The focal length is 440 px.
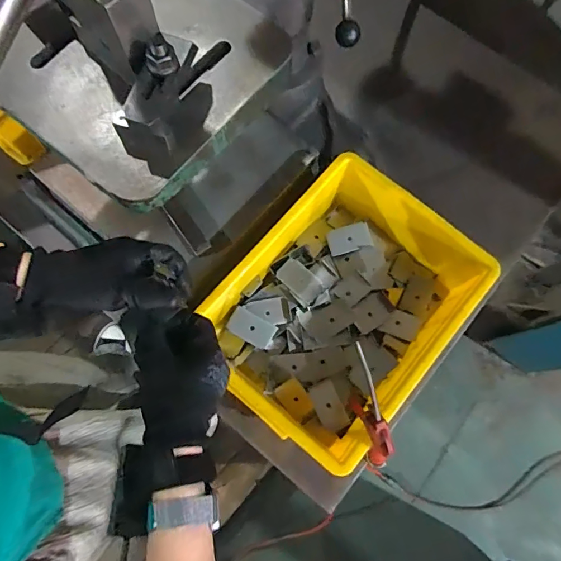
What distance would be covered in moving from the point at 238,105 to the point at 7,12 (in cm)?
30.4

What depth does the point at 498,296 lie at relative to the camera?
4.638 feet

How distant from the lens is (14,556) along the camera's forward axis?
0.39 metres

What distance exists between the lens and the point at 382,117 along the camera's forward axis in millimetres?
787

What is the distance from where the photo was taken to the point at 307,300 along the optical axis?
24.92 inches

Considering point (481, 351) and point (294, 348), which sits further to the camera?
point (481, 351)

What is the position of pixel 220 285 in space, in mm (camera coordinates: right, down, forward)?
(-74, 7, 551)

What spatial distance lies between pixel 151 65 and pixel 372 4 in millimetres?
561

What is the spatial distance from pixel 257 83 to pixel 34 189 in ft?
1.37

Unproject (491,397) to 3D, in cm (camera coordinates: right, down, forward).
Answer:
(63.6, 35.1, 134.0)

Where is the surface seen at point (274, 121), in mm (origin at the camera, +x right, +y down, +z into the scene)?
(-10, -249, 696)

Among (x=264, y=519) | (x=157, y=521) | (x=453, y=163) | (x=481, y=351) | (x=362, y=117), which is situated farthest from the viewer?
(x=481, y=351)

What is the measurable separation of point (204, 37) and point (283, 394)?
0.44 metres

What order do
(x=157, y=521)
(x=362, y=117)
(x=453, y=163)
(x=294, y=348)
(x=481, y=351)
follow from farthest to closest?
(x=481, y=351) > (x=362, y=117) > (x=453, y=163) > (x=294, y=348) > (x=157, y=521)

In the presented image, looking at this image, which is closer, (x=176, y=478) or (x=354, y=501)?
(x=176, y=478)

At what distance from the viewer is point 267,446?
62.8 centimetres

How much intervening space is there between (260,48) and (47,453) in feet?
1.61

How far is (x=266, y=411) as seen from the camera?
1.705 feet

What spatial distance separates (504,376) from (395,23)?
1.05 m

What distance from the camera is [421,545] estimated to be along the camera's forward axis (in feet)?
4.03

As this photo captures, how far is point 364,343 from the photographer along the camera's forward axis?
619 mm

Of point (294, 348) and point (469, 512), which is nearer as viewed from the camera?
point (294, 348)

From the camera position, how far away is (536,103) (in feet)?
2.53
